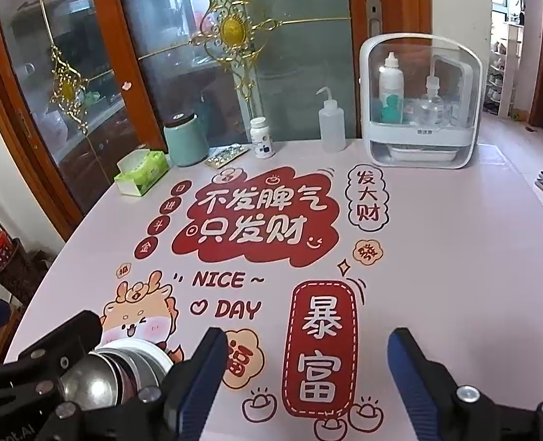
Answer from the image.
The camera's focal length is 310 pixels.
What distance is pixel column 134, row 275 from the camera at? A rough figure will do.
about 56 centimetres
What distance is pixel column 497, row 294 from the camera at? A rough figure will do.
about 37 centimetres
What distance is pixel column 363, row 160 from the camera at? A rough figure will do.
about 70 centimetres
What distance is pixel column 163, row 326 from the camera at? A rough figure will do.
about 45 centimetres
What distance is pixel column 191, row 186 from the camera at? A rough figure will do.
about 76 centimetres
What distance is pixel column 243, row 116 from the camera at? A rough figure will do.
about 86 centimetres
